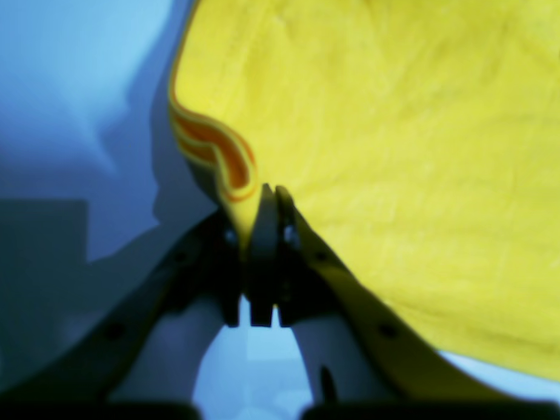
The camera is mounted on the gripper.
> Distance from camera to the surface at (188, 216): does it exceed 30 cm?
no
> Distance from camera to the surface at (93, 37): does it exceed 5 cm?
yes
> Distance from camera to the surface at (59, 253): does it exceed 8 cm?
yes
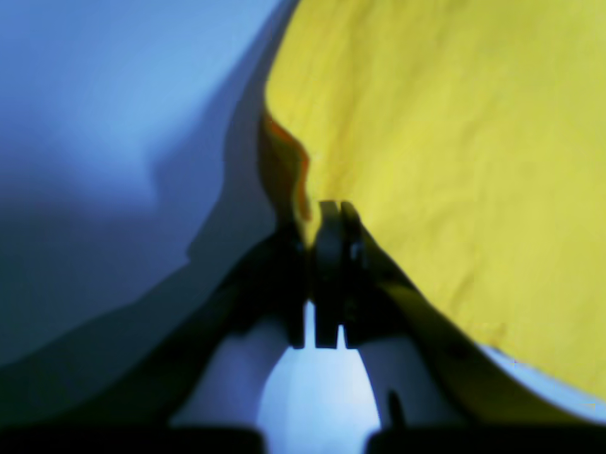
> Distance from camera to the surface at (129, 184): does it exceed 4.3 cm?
yes
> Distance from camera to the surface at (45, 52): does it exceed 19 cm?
no
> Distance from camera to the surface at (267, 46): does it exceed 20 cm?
no
